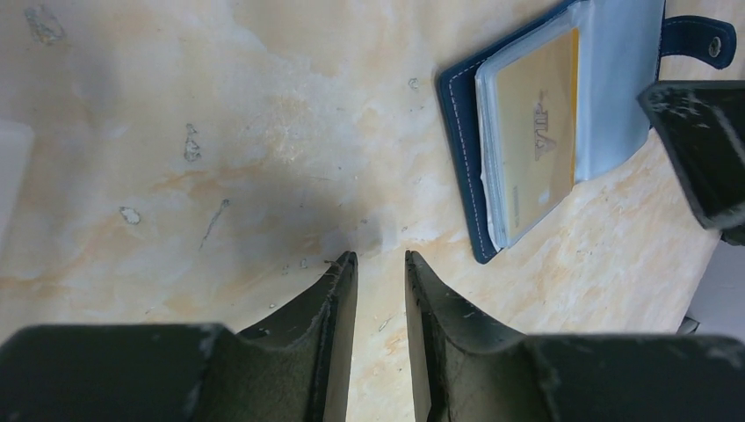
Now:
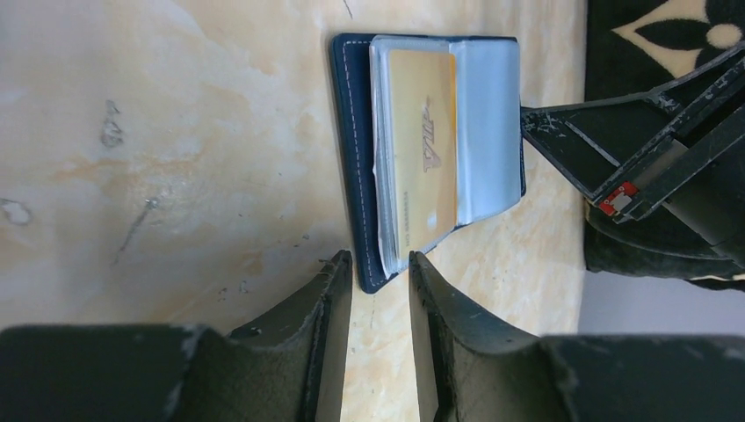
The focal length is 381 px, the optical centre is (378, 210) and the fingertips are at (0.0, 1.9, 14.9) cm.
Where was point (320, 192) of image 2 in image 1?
[380, 180]
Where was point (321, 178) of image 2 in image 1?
[383, 167]
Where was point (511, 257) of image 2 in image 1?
[607, 229]
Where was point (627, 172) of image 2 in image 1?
out of view
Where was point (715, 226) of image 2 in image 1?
out of view
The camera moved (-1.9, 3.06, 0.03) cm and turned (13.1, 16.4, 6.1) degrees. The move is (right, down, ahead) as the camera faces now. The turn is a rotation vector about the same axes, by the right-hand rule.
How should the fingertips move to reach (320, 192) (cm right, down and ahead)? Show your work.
Same point in image 1: (380, 180)
Lens distortion: small
With the camera's turn undone = (380, 180) rotated by (-13.1, -16.4, -6.1) degrees = (269, 275)
Shift in y = 275 - 192 = 83 px
Pixels from centre = 275 - 210 = 65 px
Depth = (focal length * move down - pixels from centre * move ahead) / shift = (381 * 3.06 - 65 * 0.03) / 83 = (1165.86 - 1.95) / 83 = 1163.91 / 83 = 14.0 cm
Right of the camera = (x - centre x) * depth / focal length = (320 - 378) * 14.0 / 381 = -2.1 cm
Down from the camera = (y - centre y) * depth / focal length = (192 - 210) * 14.0 / 381 = -0.7 cm
From the fingertips = (right, down, depth) - fingertips = (-2.1, -0.7, 14.0) - (0.0, 1.9, 14.9) = (-2.1, -2.6, -0.9) cm
Between the fingers? no
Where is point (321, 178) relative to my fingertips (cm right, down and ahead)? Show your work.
Same point in image 1: (383, 167)
Lens distortion: small
With the camera's turn undone = (383, 167) rotated by (-13.1, -16.4, -6.1) degrees = (271, 261)
Shift in y = 261 - 178 = 83 px
Pixels from centre = 261 - 210 = 51 px
Depth = (focal length * move down - pixels from centre * move ahead) / shift = (381 * 3.06 - 51 * 0.03) / 83 = (1165.86 - 1.53) / 83 = 1164.33 / 83 = 14.0 cm
Right of the camera = (x - centre x) * depth / focal length = (321 - 378) * 14.0 / 381 = -2.1 cm
Down from the camera = (y - centre y) * depth / focal length = (178 - 210) * 14.0 / 381 = -1.2 cm
From the fingertips = (right, down, depth) - fingertips = (-2.1, -1.2, 14.0) - (0.0, 1.9, 14.9) = (-2.1, -3.1, -0.9) cm
Between the fingers? no
